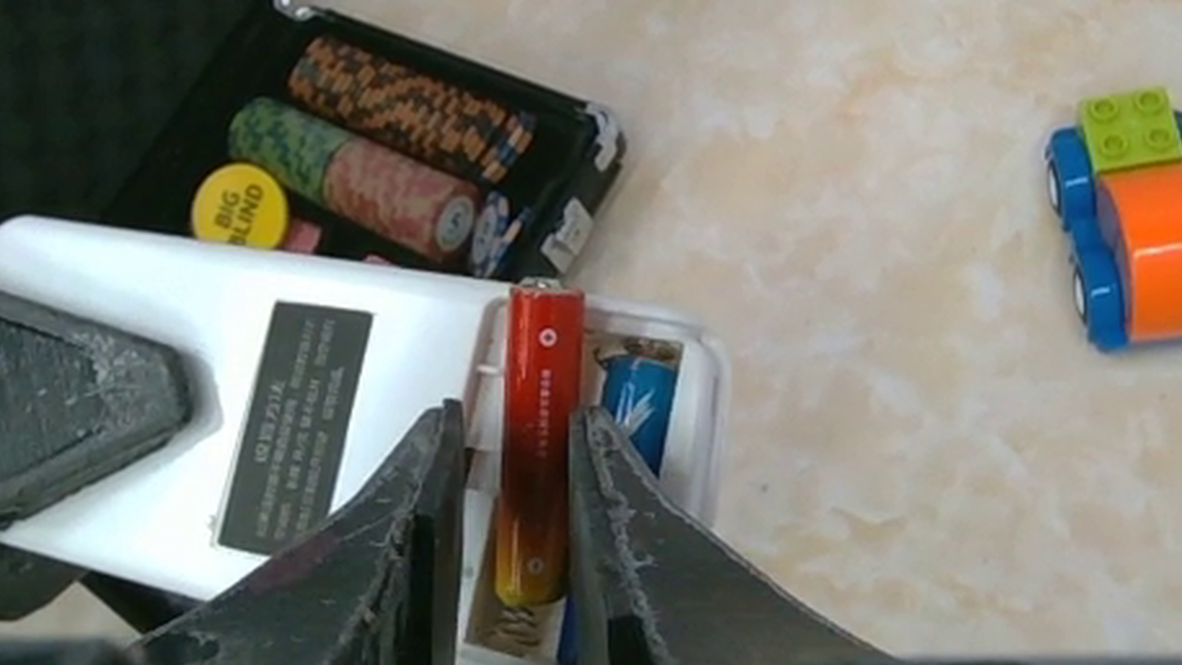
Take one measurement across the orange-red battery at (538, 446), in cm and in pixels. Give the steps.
Real size ≈ 4.2 cm
Edges: (527, 610), (549, 284)
Size in pixels = sqrt((549 - 527)^2 + (610 - 284)^2) = 327 px
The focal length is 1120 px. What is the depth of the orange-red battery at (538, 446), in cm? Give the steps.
Depth = focal length * real size / size in pixels = 1120 * 4.2 / 327 = 14.4 cm
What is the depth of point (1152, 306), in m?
0.40
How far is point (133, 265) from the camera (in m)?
0.18
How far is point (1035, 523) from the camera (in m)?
0.41
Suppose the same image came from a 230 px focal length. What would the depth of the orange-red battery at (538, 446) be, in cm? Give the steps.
Depth = focal length * real size / size in pixels = 230 * 4.2 / 327 = 3.0 cm
